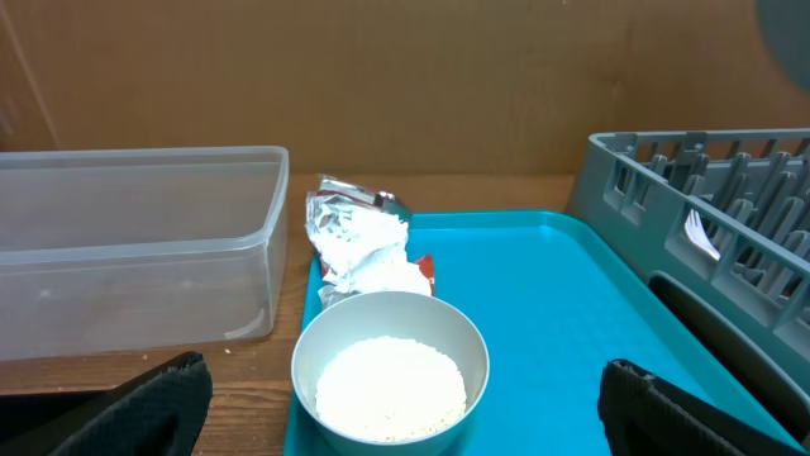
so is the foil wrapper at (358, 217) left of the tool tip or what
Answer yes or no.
Yes

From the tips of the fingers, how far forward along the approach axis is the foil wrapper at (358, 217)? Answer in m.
Roughly 0.28 meters.

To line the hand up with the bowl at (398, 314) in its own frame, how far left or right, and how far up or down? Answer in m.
Move the gripper 0.01 meters left and 0.12 meters down.

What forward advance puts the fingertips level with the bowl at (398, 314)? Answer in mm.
I'd say 174 millimeters.

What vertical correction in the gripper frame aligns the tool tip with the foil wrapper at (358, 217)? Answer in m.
Shift 0.09 meters down.

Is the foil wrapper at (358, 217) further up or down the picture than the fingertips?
In the picture, the foil wrapper at (358, 217) appears further up.

